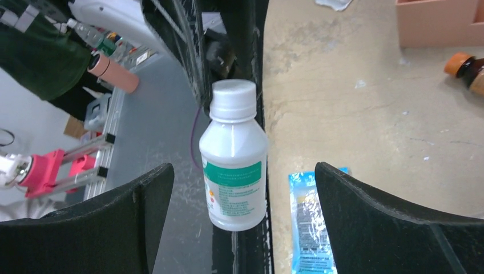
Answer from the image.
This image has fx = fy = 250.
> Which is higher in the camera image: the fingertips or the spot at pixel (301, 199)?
The fingertips are higher in the camera image.
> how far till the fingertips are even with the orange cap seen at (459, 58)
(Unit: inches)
In the gripper's forward direction, the gap from the tips to the orange cap seen at (459, 58) measures 7.5 inches.
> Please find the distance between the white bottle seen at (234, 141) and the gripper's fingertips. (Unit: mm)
The gap between the jaw tips and the white bottle seen at (234, 141) is about 16 millimeters.
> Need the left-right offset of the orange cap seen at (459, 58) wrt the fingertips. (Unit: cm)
Measured sideways from the fingers, the position of the orange cap seen at (459, 58) is 27.0 centimeters to the right.
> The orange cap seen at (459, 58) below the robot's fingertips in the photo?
No.
